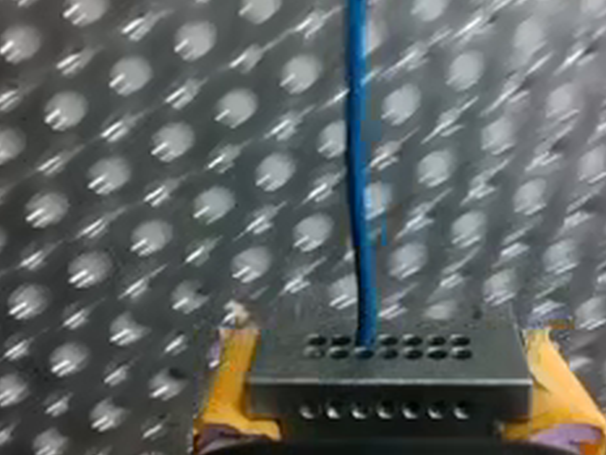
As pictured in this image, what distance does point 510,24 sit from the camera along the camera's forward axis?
0.21 metres

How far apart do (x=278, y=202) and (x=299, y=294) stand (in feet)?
0.09

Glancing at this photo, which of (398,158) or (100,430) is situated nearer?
(398,158)

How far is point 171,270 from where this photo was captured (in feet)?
0.74

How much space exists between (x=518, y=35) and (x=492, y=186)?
0.135 ft

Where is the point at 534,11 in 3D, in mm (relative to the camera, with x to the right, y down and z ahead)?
(61, -57, 205)

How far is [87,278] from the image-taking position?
0.744 feet

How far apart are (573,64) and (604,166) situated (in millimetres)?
30

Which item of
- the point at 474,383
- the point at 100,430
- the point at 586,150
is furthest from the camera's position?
the point at 100,430

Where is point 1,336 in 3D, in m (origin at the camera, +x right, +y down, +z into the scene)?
(-0.085, 0.031, 0.232)

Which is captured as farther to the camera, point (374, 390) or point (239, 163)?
point (239, 163)

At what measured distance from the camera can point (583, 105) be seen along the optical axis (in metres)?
0.21

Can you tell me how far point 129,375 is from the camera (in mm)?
233

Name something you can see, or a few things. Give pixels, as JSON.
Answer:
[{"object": "blue cable", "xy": [359, 147]}]

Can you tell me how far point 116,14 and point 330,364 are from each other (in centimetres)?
13.3

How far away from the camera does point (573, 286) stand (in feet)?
0.72

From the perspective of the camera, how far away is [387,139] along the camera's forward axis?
0.21 metres

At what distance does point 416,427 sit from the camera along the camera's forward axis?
11.1 cm
